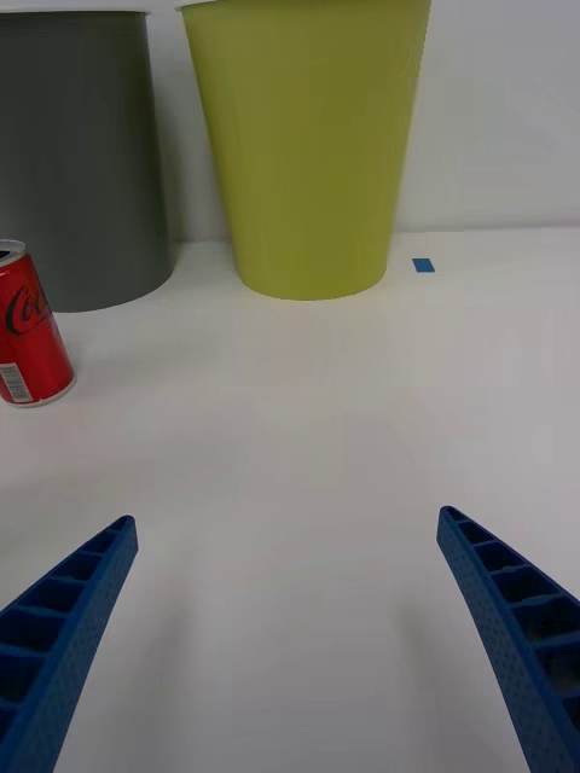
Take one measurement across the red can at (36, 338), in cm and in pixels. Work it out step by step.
Real size: about 9.1 cm
Edge pixels: (36, 272), (36, 404)
Size in pixels = 404 - 272 = 132 px
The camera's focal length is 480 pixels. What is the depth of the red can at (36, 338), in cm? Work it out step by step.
Distance = focal length * real size / size in pixels = 480 * 9.1 / 132 = 33.1 cm
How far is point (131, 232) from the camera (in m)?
0.44
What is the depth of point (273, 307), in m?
0.45
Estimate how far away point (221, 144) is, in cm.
39.3
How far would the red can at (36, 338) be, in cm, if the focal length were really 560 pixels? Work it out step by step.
Distance = focal length * real size / size in pixels = 560 * 9.1 / 132 = 38.6 cm
